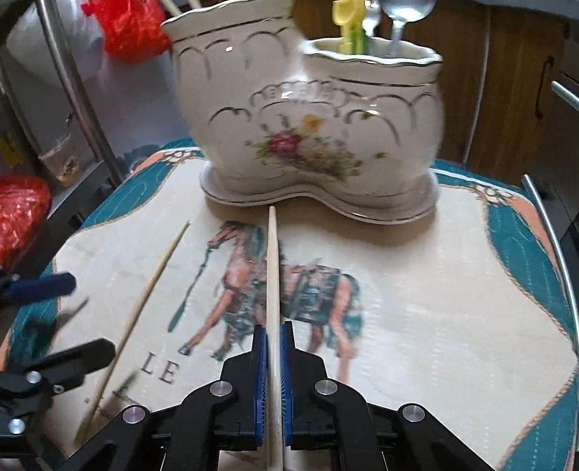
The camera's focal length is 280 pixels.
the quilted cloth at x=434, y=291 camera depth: 6.1 inches
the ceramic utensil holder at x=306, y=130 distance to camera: 6.0 inches
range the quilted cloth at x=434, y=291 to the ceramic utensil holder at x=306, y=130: 4.8 inches
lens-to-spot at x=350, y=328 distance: 5.7 inches
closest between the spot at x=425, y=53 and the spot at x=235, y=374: the spot at x=235, y=374
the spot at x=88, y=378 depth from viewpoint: 5.1 inches
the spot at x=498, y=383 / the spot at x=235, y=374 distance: 5.5 inches
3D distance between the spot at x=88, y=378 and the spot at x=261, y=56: 8.6 inches
